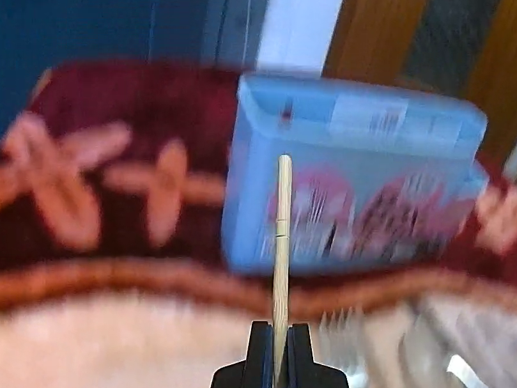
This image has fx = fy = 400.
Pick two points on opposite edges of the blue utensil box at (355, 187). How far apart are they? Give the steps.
Real size ~ 13.3 cm
Opposite edges: (349, 271), (364, 84)
Size in pixels = sqrt((364 - 349)**2 + (271 - 84)**2) = 188 px
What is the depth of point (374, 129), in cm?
27.6
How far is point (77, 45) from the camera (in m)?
0.63
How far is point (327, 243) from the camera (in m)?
0.26
